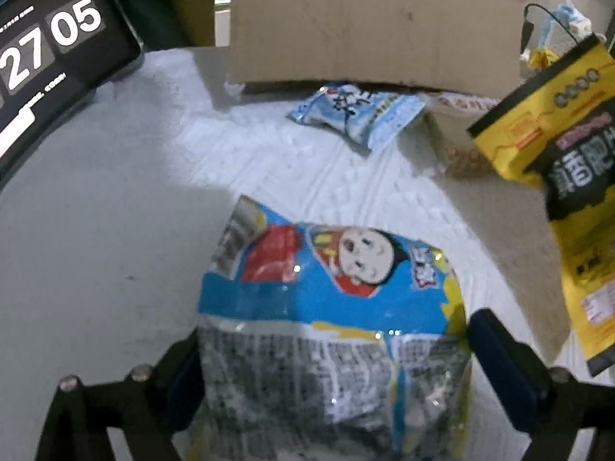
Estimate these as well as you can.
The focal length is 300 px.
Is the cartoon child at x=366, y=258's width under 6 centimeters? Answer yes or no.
yes
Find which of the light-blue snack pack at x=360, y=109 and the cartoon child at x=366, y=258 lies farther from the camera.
light-blue snack pack
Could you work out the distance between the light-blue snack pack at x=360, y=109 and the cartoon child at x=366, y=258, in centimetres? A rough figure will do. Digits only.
12
